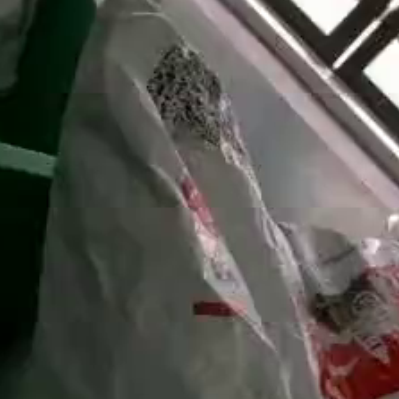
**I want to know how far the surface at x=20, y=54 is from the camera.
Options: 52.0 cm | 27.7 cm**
52.0 cm

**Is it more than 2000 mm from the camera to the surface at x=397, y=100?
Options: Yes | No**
Yes

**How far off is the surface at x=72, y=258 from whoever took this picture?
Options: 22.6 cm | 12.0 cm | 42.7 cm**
22.6 cm

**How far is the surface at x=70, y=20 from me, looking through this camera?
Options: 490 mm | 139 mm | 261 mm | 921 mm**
490 mm

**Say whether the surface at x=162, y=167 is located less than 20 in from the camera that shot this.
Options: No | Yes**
Yes

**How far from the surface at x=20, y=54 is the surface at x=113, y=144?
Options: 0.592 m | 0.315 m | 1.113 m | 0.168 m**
0.315 m

